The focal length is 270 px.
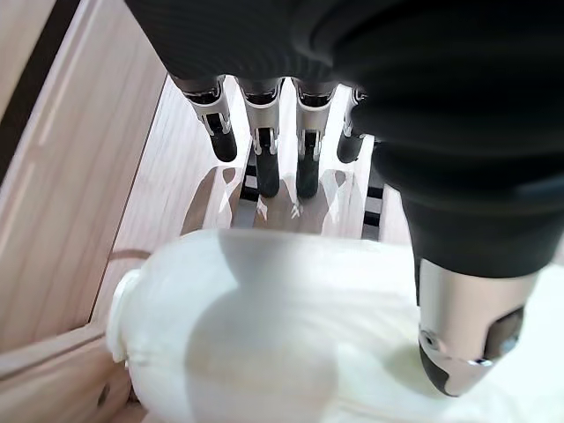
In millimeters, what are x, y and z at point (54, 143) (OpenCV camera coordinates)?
(-82, -30, 97)

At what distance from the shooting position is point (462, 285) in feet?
0.219

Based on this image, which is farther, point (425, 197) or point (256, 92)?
point (256, 92)

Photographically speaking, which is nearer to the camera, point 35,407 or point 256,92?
point 35,407

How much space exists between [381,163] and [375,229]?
13.2cm

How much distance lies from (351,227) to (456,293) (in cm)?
12.1

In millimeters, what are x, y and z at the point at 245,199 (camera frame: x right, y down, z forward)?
(-29, -19, 186)

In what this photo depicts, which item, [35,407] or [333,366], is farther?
[333,366]

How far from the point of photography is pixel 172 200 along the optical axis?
0.173 metres

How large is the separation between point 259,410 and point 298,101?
136 mm

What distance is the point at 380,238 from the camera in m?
0.190

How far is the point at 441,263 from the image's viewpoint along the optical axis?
6.8 centimetres

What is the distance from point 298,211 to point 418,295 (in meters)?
0.112

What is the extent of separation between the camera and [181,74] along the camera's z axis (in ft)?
0.274

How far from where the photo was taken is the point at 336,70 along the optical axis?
6.1cm

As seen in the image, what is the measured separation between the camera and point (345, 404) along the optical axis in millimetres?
109

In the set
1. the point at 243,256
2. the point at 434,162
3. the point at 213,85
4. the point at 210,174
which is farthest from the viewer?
the point at 210,174

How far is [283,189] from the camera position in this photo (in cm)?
19.0

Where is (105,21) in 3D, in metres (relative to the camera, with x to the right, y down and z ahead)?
(-0.072, -0.081, 0.109)

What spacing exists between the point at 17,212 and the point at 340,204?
0.161m

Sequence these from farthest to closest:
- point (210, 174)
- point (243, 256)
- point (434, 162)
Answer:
point (210, 174)
point (243, 256)
point (434, 162)

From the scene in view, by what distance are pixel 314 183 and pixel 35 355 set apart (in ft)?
0.500

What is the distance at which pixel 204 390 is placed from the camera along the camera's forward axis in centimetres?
11.0
